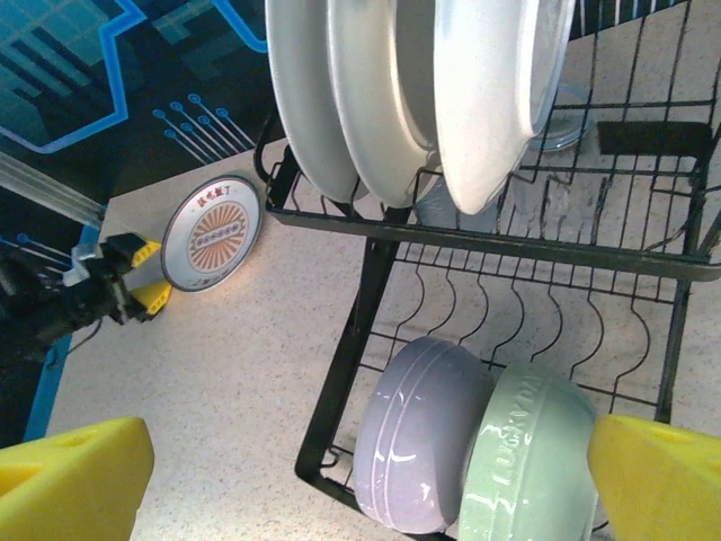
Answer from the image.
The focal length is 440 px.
> Suppose the left side of the image were blacked out. Would the part of the pale green bowl located at column 530, row 451 be hidden?
(A) no
(B) yes
(A)
> Suppose the photo fades out column by column, beginning on the left. Is the pale green bowl located at column 530, row 451 gone before the middle of the picture?
(A) yes
(B) no
(B)
